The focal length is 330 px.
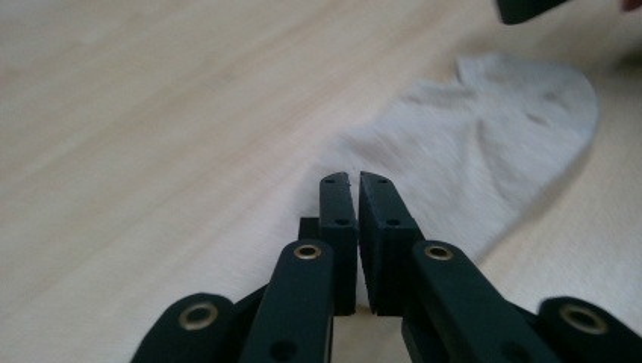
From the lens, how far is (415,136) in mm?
167

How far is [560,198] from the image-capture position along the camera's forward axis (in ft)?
0.484

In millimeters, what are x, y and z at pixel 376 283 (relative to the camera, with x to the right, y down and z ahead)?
(13, 24, 77)

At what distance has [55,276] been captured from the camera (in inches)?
4.92

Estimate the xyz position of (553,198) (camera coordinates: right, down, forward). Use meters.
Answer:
(0.105, 0.008, 0.147)

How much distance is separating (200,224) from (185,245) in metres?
0.011

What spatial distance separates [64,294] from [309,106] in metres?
0.136

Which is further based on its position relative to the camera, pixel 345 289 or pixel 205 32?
pixel 205 32

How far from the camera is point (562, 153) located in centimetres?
15.9

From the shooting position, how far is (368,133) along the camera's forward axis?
0.168 meters

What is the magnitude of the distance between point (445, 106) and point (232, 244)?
13.4cm

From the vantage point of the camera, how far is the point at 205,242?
0.134 meters

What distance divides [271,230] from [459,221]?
79 mm

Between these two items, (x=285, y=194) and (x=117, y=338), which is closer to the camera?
(x=117, y=338)

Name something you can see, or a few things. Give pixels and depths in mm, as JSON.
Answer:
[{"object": "sock", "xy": [491, 144], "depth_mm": 162}]

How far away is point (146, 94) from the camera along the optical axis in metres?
0.187

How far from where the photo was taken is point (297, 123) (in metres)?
0.174

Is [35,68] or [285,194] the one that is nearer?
[285,194]
